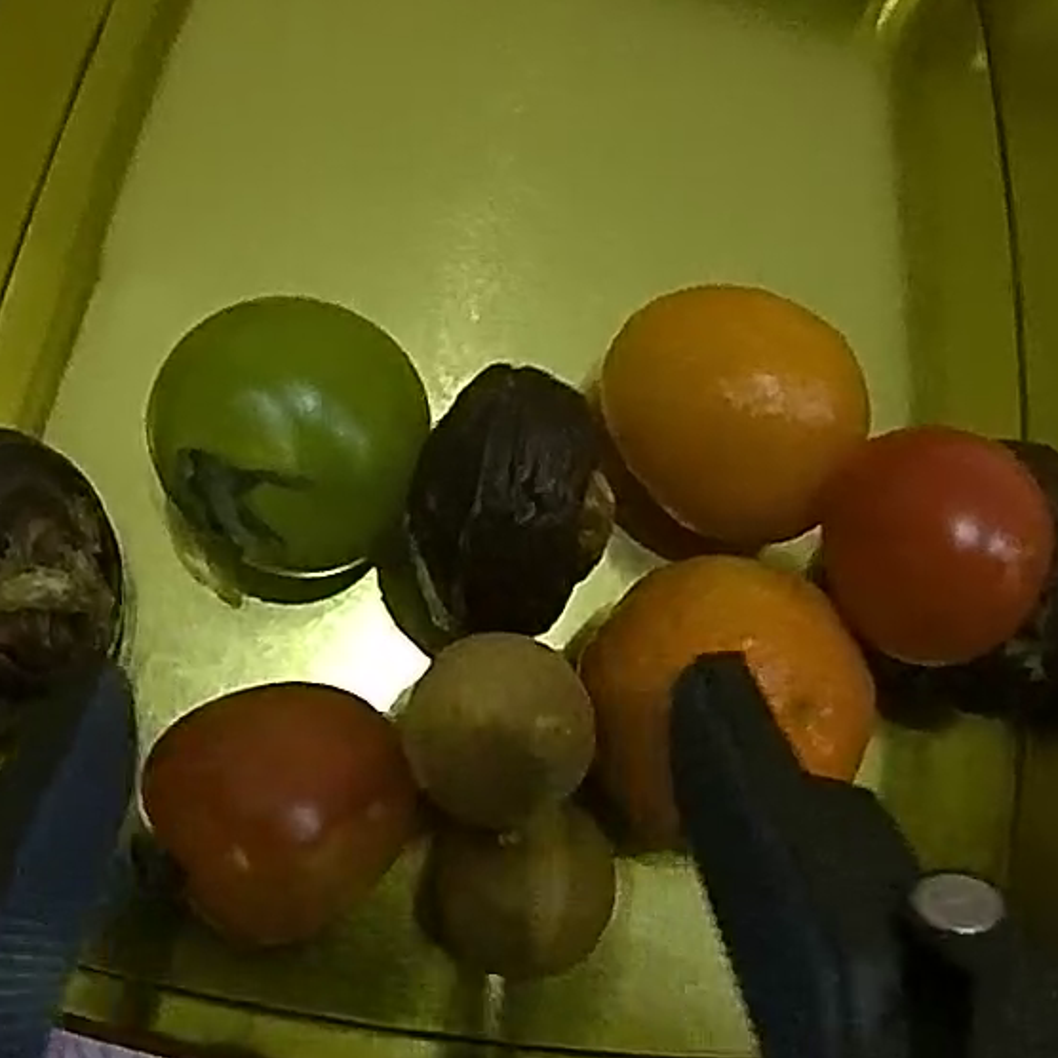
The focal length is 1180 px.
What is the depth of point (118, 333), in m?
0.18
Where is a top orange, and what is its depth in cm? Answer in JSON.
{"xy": [735, 400], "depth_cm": 15.3}
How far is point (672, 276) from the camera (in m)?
0.20
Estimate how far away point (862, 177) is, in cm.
20.7
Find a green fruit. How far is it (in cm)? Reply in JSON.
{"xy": [292, 417], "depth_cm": 14.5}
